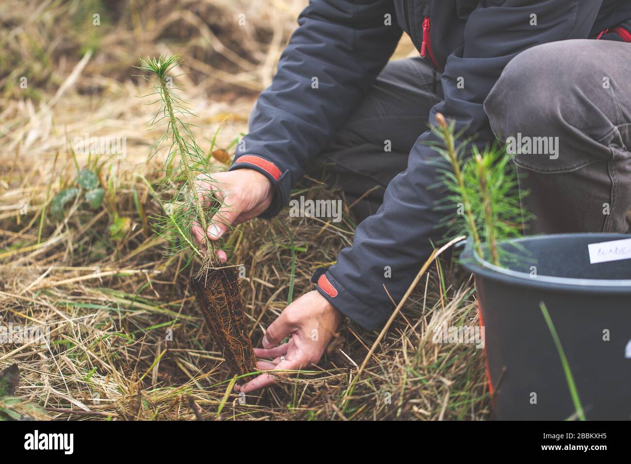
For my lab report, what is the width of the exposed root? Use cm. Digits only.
4.6
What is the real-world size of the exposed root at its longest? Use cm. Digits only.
13.5
